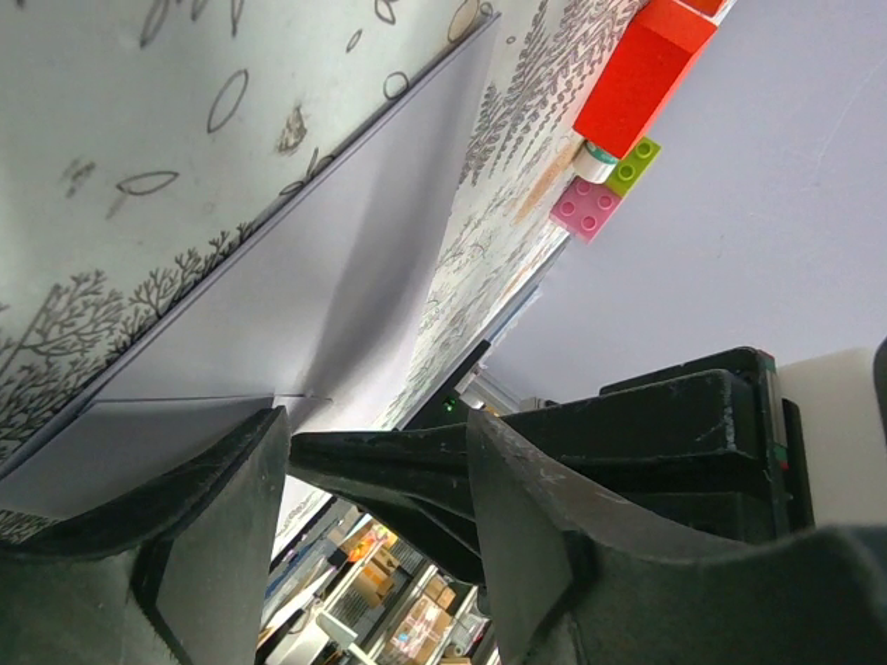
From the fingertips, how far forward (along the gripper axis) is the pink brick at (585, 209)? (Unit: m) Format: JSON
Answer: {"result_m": 0.227}
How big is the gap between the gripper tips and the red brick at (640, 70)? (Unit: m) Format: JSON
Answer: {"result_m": 0.169}
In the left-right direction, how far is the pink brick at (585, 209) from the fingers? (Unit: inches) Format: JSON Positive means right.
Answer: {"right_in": 5.2}
